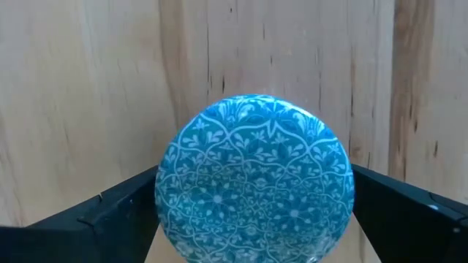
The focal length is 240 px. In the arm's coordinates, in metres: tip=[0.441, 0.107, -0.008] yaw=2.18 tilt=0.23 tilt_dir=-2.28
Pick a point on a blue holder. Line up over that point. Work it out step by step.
Blue holder: pixel (254, 179)
Spot straight below the gripper: (261, 172)
Gap right in the picture ≈ -0.003 m
Gap up in the picture ≈ 0.009 m (measured parallel to the ground, though from here the point appears below the landing spot)
Picture right, in the arm's axes = (cos(yaw), sin(yaw)) = (cos(2.18), sin(2.18)) = (-0.572, 0.820)
Picture up, in the arm's axes = (-sin(yaw), cos(yaw)) = (-0.820, -0.572)
Move = gap right × picture right + gap up × picture up = -0.003 × (-0.572, 0.820) + 0.009 × (-0.820, -0.572) = (-0.006, -0.008) m
New position = tip + move = (0.441, 0.107) + (-0.006, -0.008) = (0.435, 0.099) m
Length of the move = √((-0.006)² + (-0.008)²) = 0.010 m
Lined up before the move (within 0.02 m)? 0.010 < 0.02, so yes
